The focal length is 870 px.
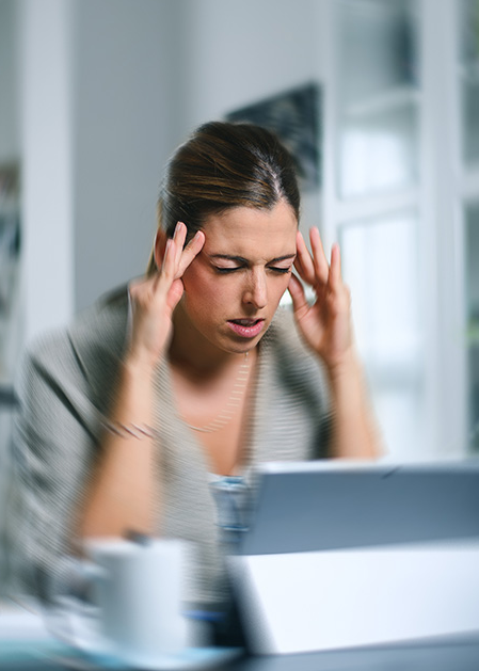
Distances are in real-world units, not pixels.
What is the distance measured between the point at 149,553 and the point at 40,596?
1.29 ft

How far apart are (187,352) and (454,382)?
145 centimetres

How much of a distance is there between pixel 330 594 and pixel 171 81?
129 inches

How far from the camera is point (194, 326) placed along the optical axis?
1097 mm

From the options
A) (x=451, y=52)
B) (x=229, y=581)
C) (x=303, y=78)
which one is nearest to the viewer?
(x=229, y=581)

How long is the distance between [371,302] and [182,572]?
2138 millimetres

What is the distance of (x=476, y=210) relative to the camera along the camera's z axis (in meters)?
2.43

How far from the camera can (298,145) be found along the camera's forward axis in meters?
2.98

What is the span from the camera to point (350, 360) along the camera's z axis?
118 cm

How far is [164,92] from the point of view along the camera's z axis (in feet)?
12.2

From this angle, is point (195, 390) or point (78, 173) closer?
point (195, 390)

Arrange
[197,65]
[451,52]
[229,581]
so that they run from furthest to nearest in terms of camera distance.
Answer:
[197,65] > [451,52] > [229,581]

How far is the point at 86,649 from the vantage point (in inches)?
25.7

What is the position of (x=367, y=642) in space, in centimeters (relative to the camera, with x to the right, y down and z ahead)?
(11, 27, 77)

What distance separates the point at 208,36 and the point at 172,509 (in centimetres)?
299

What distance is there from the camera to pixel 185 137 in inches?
44.3

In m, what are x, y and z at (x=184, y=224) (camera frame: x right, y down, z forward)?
(-0.07, -0.13, 1.05)

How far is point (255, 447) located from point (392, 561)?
34cm

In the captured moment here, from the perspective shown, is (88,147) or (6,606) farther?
(88,147)

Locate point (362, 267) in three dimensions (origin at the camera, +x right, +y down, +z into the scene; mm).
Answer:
(386, -214, 2723)

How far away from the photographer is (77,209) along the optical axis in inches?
136

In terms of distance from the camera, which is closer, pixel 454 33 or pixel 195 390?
pixel 195 390

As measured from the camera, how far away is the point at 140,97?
3.65m
